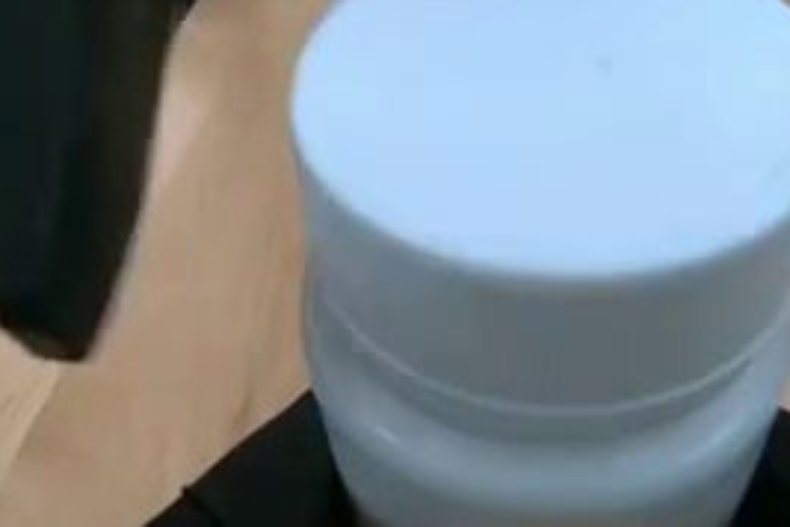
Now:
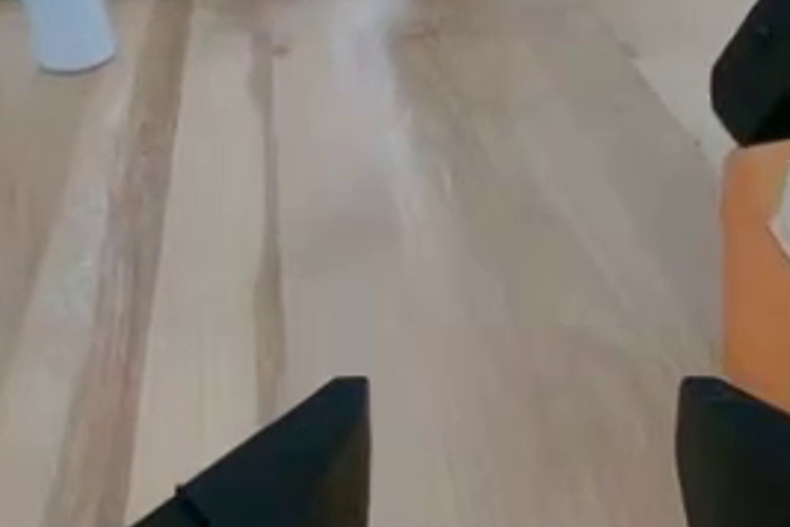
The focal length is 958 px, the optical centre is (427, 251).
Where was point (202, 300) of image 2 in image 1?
hidden
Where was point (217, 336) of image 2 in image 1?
out of view
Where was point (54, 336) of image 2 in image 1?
hidden
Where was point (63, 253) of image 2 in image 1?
hidden
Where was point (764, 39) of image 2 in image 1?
moved
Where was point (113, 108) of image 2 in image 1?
hidden
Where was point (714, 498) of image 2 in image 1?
on the gripper
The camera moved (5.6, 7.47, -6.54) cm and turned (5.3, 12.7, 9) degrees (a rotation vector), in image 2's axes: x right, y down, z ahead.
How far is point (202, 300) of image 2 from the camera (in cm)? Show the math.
Match in image 1: hidden, so can't triangulate
Depth ≈ 34.8 cm
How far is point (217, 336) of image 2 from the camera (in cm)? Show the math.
Match in image 1: out of view, so can't triangulate
Depth ≈ 33.2 cm
